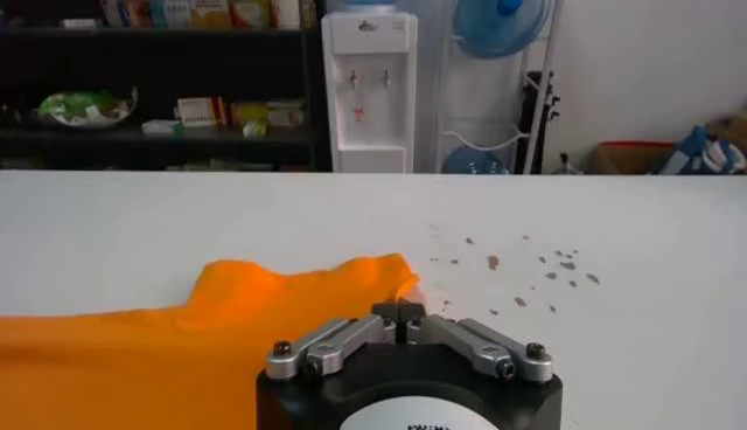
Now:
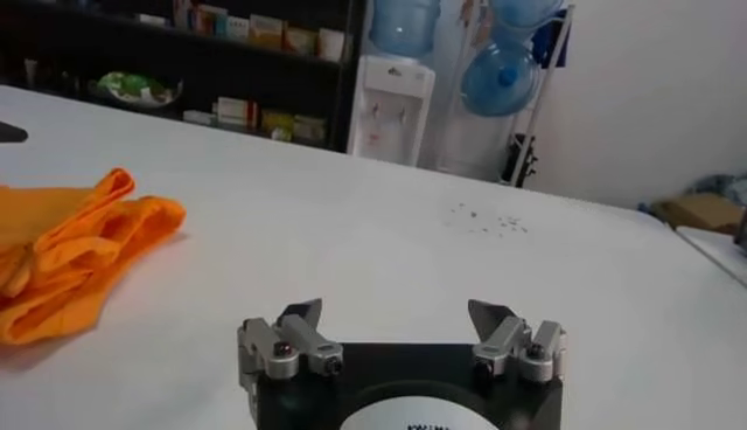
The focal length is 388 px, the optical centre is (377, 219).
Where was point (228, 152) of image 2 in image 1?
[82, 215]
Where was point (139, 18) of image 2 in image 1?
[64, 24]
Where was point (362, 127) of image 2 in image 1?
[342, 103]
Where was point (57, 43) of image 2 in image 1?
out of view
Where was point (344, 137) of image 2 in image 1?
[325, 118]
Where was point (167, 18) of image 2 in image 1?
[97, 18]
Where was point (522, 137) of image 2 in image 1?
[537, 75]
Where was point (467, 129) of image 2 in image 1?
[469, 78]
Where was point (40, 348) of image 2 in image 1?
out of view
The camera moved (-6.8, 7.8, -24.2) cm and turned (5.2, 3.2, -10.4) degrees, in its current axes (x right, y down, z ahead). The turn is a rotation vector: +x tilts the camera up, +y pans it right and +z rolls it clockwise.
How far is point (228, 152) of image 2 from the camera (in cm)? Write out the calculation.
Match in image 1: (82, 215)
Lens distortion: small
With the camera's turn undone = (82, 215) rotated by (-5.2, -3.2, 10.4) degrees = (50, 193)
Parallax in x = 50 - 228 = -178 px
Pixels from centre = 50 - 377 = -327 px
Depth = (focal length * move right - pixels from centre * move ahead) / parallax = (388 * (-6.8) - (-327) * (-24.2)) / (-178) = (-2638.4 - 7913.4) / (-178) = -10551.8 / (-178) = 59.3 cm
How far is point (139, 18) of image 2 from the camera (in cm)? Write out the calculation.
Match in image 1: (64, 24)
Lens distortion: small
With the camera's turn undone = (64, 24) rotated by (-5.2, -3.2, 10.4) degrees = (81, 5)
Parallax in x = 81 - 139 = -58 px
Pixels from centre = 81 - 377 = -296 px
Depth = (focal length * move right - pixels from centre * move ahead) / parallax = (388 * (-6.8) - (-296) * (-24.2)) / (-58) = (-2638.4 - 7163.2) / (-58) = -9801.6 / (-58) = 169.0 cm
